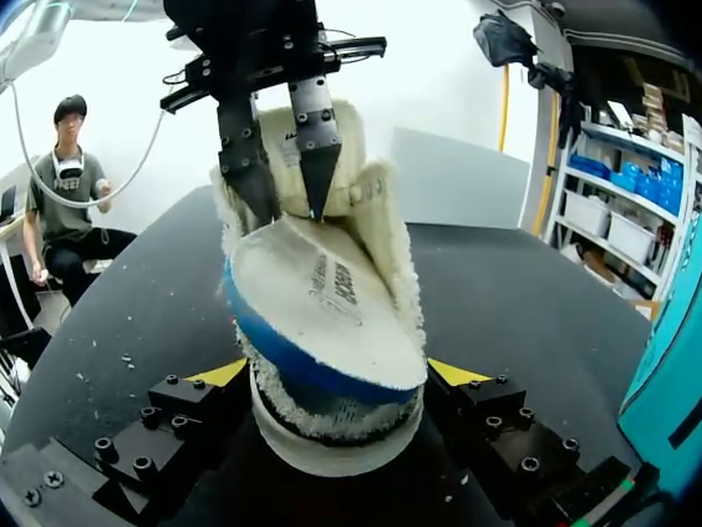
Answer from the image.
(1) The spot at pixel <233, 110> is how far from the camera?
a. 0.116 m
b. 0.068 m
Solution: a
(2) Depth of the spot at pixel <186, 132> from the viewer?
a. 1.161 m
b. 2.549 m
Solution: a
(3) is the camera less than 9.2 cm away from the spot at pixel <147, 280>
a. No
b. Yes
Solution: a
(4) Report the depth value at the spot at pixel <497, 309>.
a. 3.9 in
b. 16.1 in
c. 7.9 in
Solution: c
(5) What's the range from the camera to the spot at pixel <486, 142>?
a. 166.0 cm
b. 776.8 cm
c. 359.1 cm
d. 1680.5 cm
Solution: a
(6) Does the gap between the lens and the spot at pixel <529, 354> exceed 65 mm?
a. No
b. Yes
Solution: b
